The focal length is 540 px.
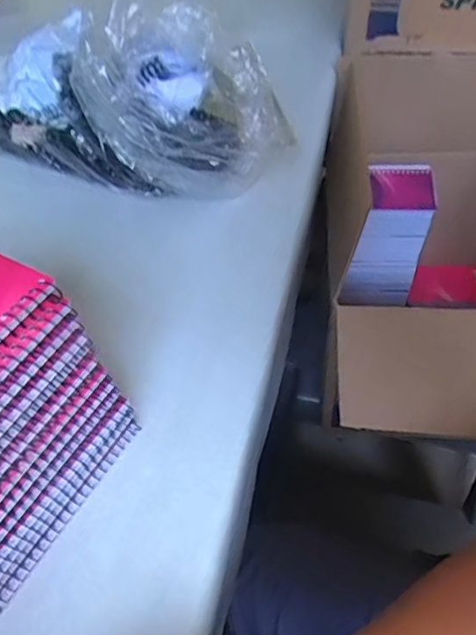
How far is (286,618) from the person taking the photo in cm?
47.7

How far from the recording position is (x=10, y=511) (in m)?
0.282

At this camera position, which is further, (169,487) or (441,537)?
(441,537)

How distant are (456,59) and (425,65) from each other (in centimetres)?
4.1

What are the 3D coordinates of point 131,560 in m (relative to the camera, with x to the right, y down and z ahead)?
(-0.063, 0.143, 0.317)

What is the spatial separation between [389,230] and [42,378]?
57.0 centimetres

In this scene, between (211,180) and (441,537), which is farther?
(441,537)

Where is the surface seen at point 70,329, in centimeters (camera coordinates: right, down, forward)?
(-8.6, 0.6, 27.8)

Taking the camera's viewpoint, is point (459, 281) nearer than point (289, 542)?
No

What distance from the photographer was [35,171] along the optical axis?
1.851 feet

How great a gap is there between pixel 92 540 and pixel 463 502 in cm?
75.6

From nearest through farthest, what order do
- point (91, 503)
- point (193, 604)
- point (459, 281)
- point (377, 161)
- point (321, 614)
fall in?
point (193, 604)
point (91, 503)
point (321, 614)
point (377, 161)
point (459, 281)

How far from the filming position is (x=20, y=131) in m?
0.540

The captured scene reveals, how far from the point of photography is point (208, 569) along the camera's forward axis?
12.32 inches

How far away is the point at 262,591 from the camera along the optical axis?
1.603 ft

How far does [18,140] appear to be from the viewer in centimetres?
55.2

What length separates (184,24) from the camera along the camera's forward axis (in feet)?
1.632

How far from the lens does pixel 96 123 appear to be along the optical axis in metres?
0.466

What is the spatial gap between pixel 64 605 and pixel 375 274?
2.060 ft

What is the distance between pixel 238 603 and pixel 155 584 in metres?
0.214

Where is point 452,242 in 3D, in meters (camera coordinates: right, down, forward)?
(0.411, -0.143, 1.048)

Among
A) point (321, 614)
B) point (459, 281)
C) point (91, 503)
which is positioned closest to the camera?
point (91, 503)

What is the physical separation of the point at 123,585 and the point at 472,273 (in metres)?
0.751
